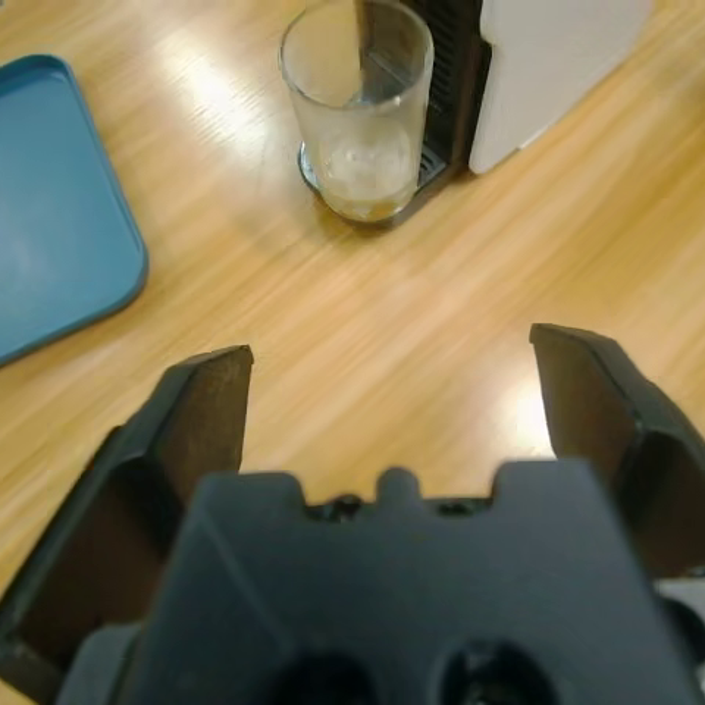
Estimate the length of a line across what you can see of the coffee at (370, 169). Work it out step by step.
Actual size ~ 5.7 cm
Endpoints: (320, 169), (417, 169)
Apparent size = 417 - 320 = 97 px
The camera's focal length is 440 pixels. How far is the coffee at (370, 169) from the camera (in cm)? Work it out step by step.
Distance from the camera = focal length * actual size / apparent size = 440 * 5.7 / 97 = 25.9 cm
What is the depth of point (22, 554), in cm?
24.5
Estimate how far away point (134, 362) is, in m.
0.275
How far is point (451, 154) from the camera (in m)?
0.277
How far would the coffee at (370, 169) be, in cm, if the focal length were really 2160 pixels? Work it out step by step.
Distance from the camera = focal length * actual size / apparent size = 2160 * 5.7 / 97 = 126.9 cm
